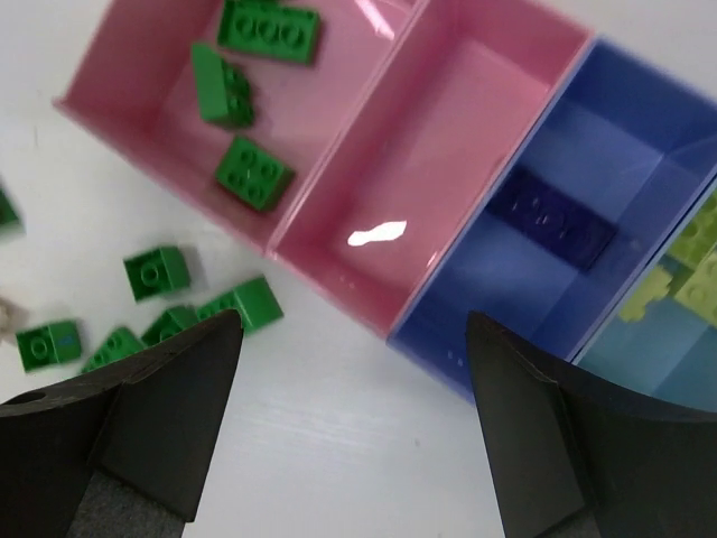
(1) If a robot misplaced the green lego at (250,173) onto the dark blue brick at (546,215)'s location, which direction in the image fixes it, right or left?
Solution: left
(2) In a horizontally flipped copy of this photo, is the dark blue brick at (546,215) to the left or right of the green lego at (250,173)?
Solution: left
